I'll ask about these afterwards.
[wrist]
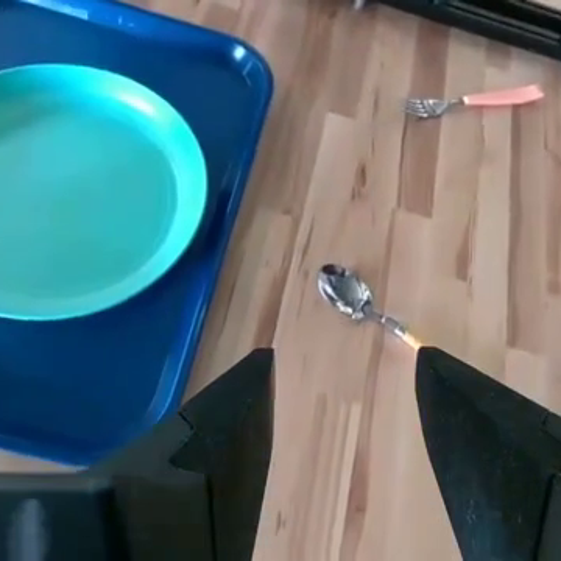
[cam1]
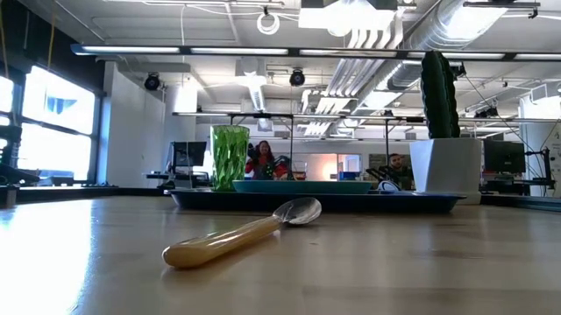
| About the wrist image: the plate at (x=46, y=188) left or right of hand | Left. |
